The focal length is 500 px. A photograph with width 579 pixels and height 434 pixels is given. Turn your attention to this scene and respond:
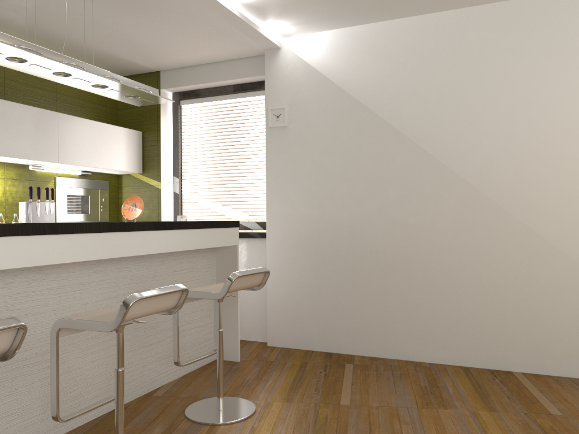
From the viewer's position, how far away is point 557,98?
3.59 metres

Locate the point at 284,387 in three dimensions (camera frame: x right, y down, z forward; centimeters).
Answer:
(-3, 116, 340)

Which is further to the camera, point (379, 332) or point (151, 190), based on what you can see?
point (151, 190)

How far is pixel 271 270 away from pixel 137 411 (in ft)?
5.96

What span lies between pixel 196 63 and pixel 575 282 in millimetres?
3770

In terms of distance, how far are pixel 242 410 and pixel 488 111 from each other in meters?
2.75

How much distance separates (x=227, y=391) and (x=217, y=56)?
2989 millimetres

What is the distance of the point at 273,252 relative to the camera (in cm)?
449

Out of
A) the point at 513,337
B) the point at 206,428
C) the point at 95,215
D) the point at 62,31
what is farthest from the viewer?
the point at 95,215

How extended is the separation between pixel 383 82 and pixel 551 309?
2.15 meters

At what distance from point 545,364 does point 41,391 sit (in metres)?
3.30

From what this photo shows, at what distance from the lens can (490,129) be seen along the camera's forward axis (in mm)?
3769

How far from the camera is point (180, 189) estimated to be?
5.24 m

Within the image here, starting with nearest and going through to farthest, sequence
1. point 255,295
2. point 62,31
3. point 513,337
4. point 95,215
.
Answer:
point 513,337 → point 62,31 → point 255,295 → point 95,215

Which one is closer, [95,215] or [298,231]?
[298,231]

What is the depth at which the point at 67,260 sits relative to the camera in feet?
8.11

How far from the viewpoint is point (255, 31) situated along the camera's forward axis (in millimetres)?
4070

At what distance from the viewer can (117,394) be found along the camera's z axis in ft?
7.23

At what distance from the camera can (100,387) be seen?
9.64 ft

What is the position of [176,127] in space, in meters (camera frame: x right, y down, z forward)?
(-1.19, -0.94, 5.24)

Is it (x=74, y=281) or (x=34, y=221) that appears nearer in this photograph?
(x=74, y=281)

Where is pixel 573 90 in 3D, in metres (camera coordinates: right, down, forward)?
(2.01, -0.89, 3.55)

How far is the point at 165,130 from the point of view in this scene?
520 centimetres
